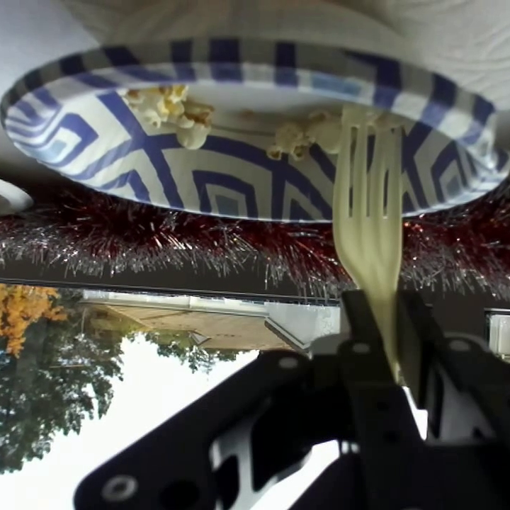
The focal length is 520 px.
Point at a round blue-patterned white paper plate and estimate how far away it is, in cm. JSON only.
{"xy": [266, 80], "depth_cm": 10.2}
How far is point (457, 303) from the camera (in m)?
0.458
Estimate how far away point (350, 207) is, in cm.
17.9
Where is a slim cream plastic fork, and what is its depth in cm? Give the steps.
Location: (367, 190)
Edges: (334, 241), (401, 241)
Apparent size = 401 - 334 = 67 px
Actual size ≈ 2.3 cm
Depth = focal length · actual size / apparent size = 520 · 2.3 / 67 = 17.9 cm
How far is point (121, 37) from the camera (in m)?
0.140
